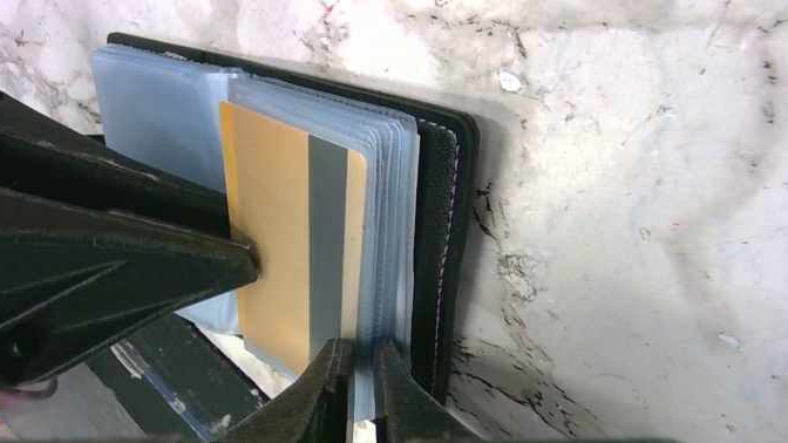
does the gripper need to shift right to line up with the tan-gold credit card
Answer yes or no. No
Could you tell me how far to the left or right the black card holder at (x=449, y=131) is from the fingers? (Unit: m) Right by 0.020 m
Robot self-check: advance 0.04 m in gripper direction; still short of the tan-gold credit card? Answer yes or no. No
how far forward must the claw go to be level with the black card holder
(Unit: m) 0.013 m
